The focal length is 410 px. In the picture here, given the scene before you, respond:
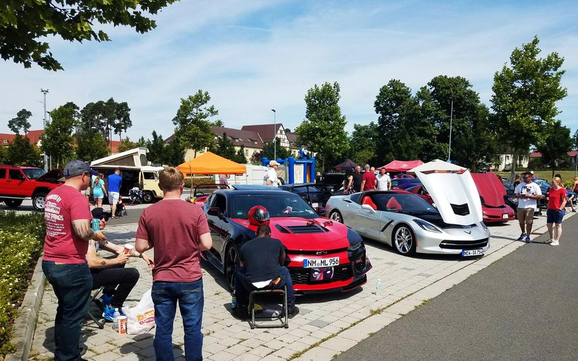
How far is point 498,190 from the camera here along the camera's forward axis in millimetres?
14523

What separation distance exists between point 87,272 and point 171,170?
1171 mm

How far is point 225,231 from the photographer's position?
21.4 feet

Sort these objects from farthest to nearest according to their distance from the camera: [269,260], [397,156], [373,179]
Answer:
[397,156] > [373,179] > [269,260]

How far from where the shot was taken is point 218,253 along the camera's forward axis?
22.0ft

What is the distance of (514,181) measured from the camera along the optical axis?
22.5 meters

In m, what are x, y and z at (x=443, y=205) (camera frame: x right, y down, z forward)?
(3.49, 0.57, 9.30)

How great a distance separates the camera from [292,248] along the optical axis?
18.4 ft

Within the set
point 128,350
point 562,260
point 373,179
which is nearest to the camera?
point 128,350

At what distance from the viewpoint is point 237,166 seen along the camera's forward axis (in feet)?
69.9

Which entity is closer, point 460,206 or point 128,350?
point 128,350

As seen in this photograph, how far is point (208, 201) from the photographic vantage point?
8250 millimetres

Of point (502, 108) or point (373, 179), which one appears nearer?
point (373, 179)

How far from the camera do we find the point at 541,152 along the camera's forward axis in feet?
150

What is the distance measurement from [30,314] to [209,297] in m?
2.24

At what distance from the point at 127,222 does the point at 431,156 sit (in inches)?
2015

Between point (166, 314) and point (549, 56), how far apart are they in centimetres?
3430

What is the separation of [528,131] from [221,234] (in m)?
30.0

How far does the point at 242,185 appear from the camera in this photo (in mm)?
8430

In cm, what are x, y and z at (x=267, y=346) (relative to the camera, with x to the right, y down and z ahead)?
(-22, 171, 423)

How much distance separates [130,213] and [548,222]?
1512cm

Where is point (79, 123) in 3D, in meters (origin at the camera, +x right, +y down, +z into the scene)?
(-18.99, -5.16, 37.19)
